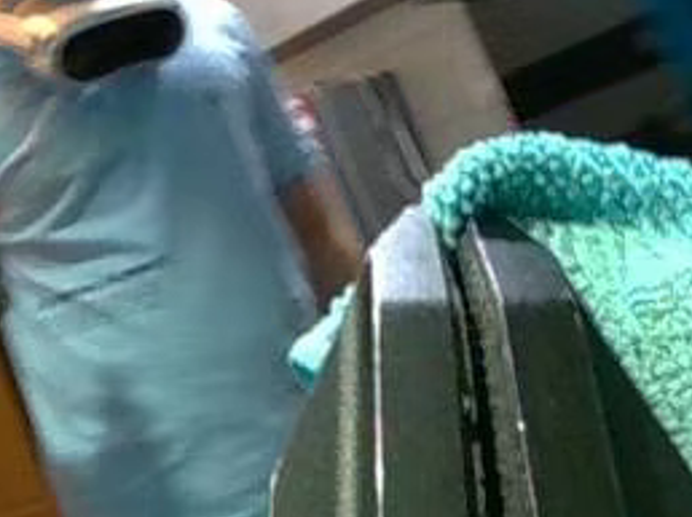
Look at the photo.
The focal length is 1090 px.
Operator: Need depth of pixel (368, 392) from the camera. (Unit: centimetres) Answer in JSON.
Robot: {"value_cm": 8.0}
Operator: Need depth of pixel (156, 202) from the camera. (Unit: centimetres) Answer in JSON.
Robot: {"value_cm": 106.7}
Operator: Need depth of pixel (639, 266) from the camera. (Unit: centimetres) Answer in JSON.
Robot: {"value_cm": 10.0}
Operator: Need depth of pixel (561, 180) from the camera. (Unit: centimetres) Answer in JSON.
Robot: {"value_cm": 10.7}
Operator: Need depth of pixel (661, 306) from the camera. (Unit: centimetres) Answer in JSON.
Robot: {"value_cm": 9.4}
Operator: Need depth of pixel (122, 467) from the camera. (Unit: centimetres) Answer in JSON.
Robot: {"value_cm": 106.2}
